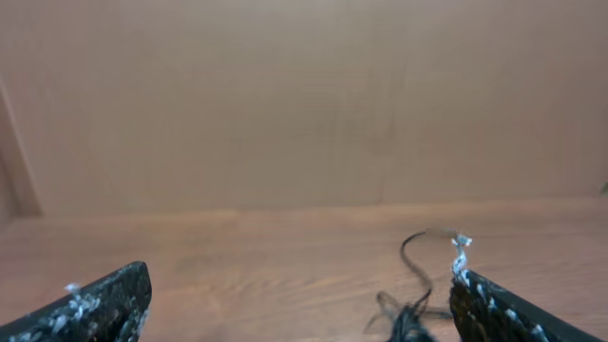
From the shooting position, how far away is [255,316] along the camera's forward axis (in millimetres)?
474

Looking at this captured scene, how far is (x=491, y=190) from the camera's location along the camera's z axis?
82.8cm

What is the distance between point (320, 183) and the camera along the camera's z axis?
0.743m

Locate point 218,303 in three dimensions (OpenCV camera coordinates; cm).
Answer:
(-14.0, 21.2, 49.4)

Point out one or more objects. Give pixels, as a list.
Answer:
- cables (409, 321)

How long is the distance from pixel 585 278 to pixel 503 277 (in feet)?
0.500

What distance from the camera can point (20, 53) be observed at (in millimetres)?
566

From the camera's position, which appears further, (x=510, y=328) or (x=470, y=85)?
(x=470, y=85)

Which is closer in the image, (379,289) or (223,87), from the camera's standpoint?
(379,289)

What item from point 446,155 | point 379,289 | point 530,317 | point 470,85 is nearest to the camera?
point 530,317

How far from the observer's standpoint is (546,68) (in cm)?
70.4

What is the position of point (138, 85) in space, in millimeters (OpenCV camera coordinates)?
(-330, -171, 608)

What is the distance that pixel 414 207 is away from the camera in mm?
789

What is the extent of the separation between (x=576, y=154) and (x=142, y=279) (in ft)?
3.492

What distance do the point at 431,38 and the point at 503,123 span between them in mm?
293

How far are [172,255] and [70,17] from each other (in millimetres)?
472

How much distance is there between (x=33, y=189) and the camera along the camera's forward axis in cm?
67.2

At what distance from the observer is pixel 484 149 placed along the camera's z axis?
773 mm
